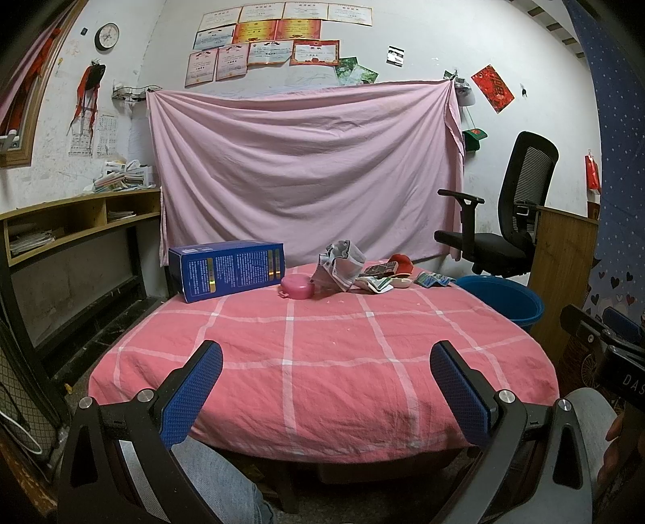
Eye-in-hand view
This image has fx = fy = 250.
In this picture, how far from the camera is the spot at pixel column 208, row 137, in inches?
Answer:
That's 41.6 in.
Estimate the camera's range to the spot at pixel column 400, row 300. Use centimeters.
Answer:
I'd estimate 36.0 cm.
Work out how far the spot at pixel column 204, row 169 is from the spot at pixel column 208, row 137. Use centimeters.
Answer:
roughly 18.1 cm
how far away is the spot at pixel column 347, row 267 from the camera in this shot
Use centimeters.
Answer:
36.5 cm, roughly.
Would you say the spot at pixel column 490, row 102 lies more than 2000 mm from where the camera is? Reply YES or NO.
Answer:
NO
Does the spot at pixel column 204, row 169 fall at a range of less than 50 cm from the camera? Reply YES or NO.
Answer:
NO
